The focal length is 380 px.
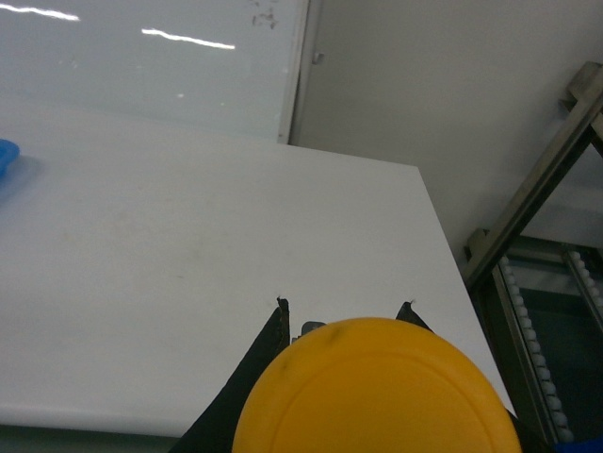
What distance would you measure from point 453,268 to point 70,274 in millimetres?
473

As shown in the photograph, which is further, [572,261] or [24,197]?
[572,261]

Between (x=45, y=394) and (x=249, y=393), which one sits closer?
(x=249, y=393)

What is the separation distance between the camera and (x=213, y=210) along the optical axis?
20.10 inches

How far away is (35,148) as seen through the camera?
0.53 meters

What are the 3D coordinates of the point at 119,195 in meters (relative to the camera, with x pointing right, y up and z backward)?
(-0.252, 0.052, -0.496)

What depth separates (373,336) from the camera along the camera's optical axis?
7.0 cm

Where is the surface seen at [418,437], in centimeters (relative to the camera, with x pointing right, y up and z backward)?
(1.7, -3.2, -5.9)

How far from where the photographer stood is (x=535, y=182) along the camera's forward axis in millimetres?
918

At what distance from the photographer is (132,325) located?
36.8cm

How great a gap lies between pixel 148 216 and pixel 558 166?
889 mm

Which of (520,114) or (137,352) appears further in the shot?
(520,114)

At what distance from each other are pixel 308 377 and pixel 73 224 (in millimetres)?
474

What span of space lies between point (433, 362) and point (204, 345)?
33.5 cm

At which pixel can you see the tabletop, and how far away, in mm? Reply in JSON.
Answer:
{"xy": [188, 245], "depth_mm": 456}

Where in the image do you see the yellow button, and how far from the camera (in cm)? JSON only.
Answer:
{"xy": [377, 390], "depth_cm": 6.4}

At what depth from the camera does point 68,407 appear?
30.5 cm

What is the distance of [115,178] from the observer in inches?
20.46

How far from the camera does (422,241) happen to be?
1.815ft
